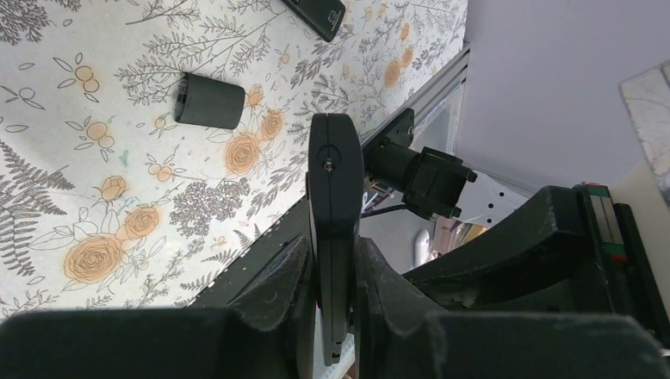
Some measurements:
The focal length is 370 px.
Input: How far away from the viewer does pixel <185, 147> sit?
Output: About 30.5 cm
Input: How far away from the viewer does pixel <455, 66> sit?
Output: About 67.5 cm
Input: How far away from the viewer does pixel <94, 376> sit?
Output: About 3.0 cm
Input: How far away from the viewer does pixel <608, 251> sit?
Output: About 11.5 cm
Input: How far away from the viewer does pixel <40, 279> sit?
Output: About 25.6 cm
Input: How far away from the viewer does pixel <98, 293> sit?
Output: About 29.3 cm
